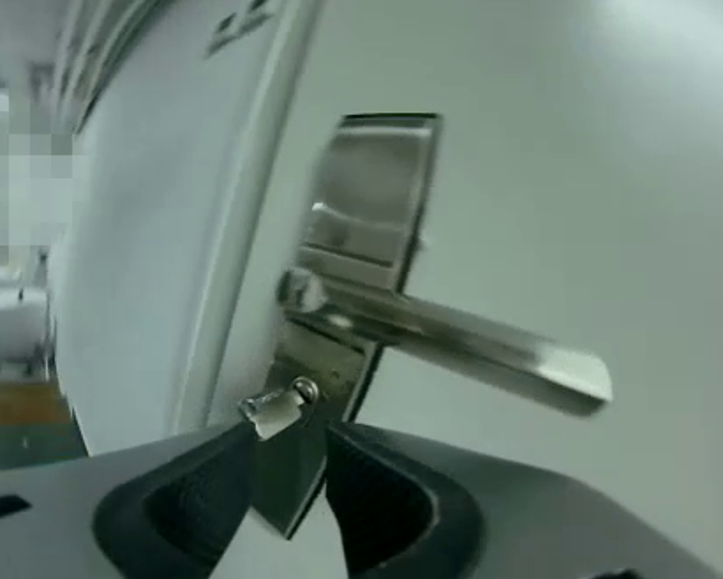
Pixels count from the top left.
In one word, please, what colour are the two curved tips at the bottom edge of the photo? Black
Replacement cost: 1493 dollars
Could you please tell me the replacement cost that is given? The replacement cost is 1493 dollars.
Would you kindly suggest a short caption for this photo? Gripper near a door handle
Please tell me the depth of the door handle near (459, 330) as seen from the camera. Roughly 167 mm from the viewpoint.
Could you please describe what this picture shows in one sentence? A gripper with two dark tips is close to a metal lever handle on a pale door, with a key in the lock below the handle.
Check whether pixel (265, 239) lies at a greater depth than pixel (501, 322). yes
